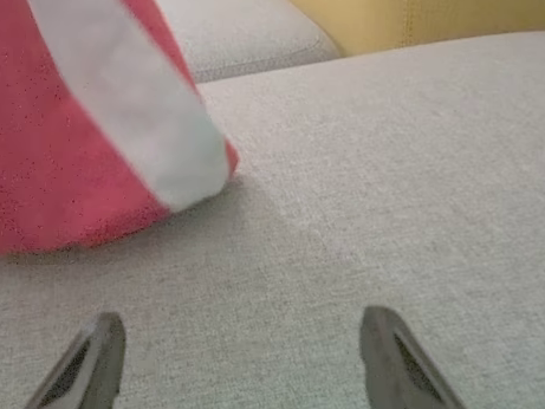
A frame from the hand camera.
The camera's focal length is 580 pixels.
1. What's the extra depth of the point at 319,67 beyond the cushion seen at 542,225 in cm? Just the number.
20.6
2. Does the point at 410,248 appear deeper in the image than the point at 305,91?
no
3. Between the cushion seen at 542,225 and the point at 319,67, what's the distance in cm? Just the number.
24.7
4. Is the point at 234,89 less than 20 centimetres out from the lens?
no
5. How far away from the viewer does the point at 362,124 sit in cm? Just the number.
34.9
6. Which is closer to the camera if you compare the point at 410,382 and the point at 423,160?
point at 410,382
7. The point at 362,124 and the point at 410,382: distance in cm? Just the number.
27.2
